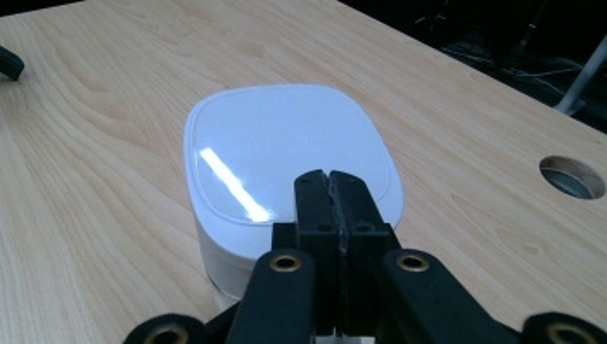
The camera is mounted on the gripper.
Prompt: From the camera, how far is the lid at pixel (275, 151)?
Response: Roughly 12.2 centimeters.

